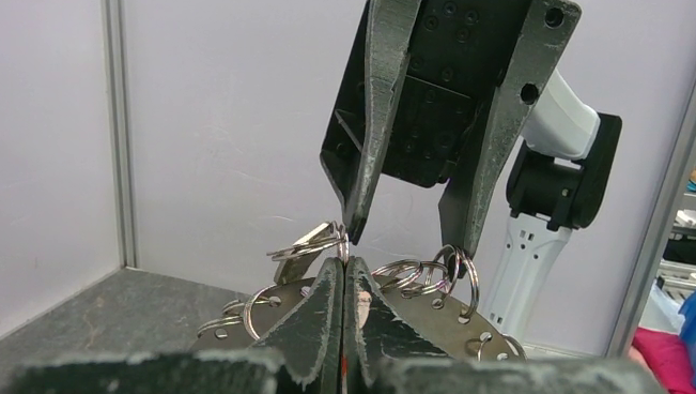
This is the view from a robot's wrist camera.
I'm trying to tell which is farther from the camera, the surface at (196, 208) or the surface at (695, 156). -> the surface at (196, 208)
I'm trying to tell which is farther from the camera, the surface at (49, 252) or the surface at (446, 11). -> the surface at (49, 252)
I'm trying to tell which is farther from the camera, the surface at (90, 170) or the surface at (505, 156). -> the surface at (90, 170)
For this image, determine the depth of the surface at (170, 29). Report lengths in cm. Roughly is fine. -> about 89 cm
